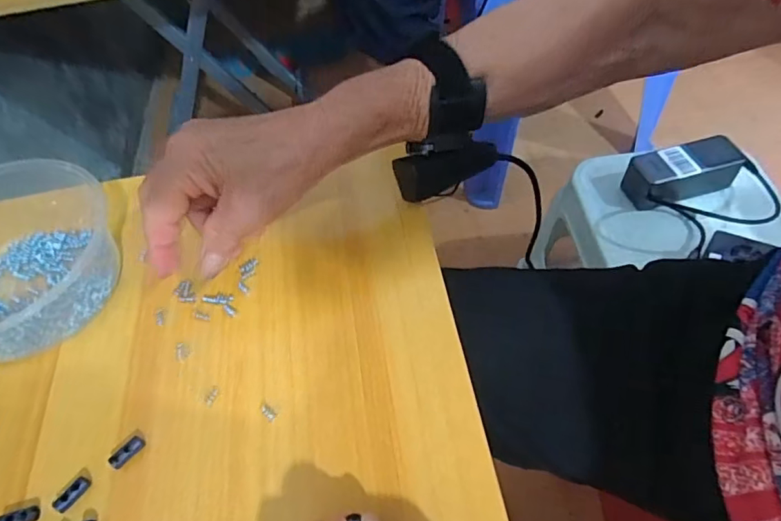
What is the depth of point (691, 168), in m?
0.594
